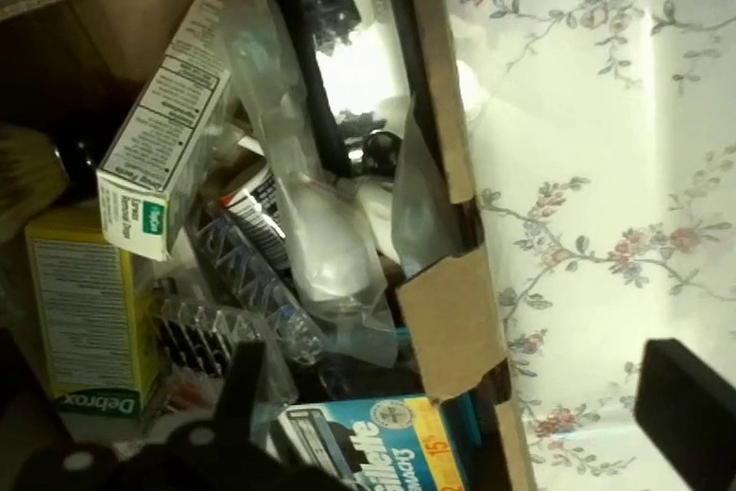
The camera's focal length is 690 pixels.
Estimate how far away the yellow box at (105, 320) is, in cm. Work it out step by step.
True span: about 5.3 cm
Endpoints: (40, 330), (150, 314)
Apparent span = sqrt((150 - 40)^2 + (330 - 314)^2) = 111 px
Depth = focal length * true span / apparent span = 690 * 5.3 / 111 = 32.9 cm
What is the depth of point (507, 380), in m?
0.30
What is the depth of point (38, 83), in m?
0.32
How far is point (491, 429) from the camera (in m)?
0.38
